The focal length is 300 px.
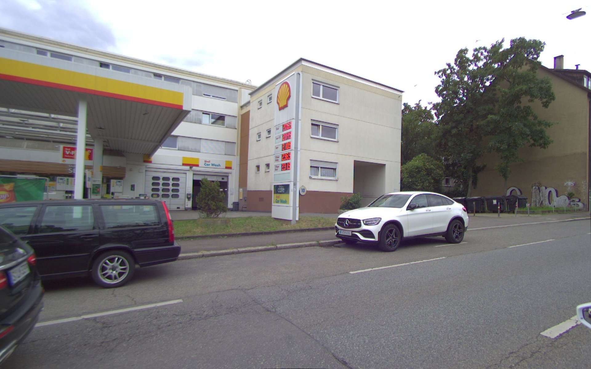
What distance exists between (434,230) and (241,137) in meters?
24.9

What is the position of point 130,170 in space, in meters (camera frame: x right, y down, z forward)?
(-14.75, -1.36, 26.75)

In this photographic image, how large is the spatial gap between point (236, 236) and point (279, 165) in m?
4.11

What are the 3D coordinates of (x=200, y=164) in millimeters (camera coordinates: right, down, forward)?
(-9555, -2066, 29763)

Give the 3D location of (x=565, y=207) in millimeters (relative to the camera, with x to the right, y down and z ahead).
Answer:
(21419, 1613, 24220)

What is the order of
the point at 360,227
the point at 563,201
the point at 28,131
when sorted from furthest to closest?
the point at 563,201
the point at 28,131
the point at 360,227

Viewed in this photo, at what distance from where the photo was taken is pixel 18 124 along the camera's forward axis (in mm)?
16269

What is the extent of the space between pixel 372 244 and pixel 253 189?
18466 millimetres

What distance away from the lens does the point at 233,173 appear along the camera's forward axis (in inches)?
1238

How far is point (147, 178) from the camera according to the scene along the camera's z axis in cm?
2749

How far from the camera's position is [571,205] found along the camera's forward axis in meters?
25.0

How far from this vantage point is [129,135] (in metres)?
18.8

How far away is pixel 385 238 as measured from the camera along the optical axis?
8.10 m

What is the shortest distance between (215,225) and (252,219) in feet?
5.20

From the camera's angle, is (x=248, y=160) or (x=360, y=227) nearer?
(x=360, y=227)

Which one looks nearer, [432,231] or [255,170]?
[432,231]

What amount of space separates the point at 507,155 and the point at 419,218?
78.6 feet

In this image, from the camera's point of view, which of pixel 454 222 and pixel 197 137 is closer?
pixel 454 222

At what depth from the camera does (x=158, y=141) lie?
771 inches

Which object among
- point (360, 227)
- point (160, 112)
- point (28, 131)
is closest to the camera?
point (360, 227)

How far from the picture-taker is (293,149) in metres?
12.2

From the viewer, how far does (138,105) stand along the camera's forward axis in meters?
12.4

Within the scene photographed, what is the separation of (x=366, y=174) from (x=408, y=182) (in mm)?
9496
